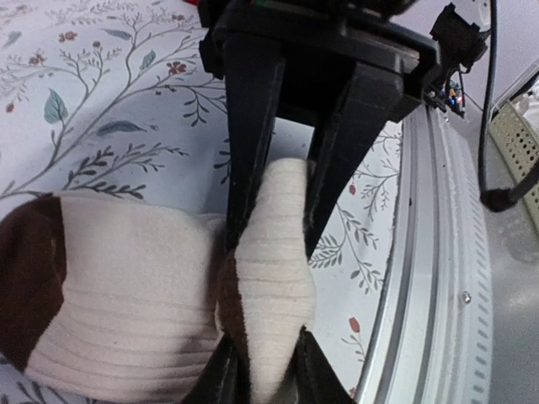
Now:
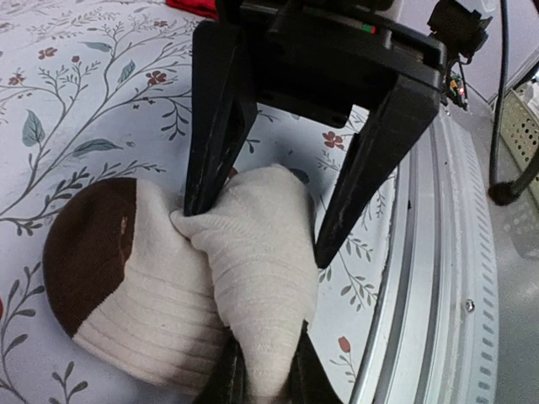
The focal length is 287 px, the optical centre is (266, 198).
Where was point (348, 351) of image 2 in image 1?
[357, 331]
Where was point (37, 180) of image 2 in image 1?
[60, 156]
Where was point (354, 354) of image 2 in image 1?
[364, 335]
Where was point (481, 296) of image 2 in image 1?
[476, 290]
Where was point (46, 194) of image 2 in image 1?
[70, 170]
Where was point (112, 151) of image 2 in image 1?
[136, 132]
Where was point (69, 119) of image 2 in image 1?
[92, 100]
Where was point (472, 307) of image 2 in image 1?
[468, 299]
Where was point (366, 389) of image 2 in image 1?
[374, 369]
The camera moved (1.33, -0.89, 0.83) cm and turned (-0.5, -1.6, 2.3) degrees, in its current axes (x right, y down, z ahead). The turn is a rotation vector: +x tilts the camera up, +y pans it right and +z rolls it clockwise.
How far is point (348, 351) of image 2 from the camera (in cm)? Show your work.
Same point in image 1: (357, 331)
Lens distortion: too large to triangulate
Estimated depth ~ 12.0 cm
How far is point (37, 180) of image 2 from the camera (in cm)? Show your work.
Same point in image 1: (60, 156)
Lens distortion: too large to triangulate
Estimated depth ~ 10.9 cm
